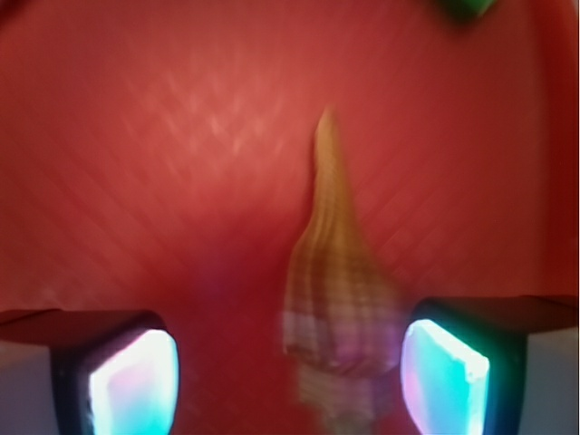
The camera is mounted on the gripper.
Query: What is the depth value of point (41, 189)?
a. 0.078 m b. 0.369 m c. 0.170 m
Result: a
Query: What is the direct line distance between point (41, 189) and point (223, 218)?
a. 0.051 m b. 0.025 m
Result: a
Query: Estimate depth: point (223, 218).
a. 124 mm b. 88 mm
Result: b
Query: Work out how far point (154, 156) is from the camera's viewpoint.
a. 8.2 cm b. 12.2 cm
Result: a
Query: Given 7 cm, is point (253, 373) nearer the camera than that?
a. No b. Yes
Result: a
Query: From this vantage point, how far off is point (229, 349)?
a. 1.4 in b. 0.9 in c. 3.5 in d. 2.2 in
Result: c
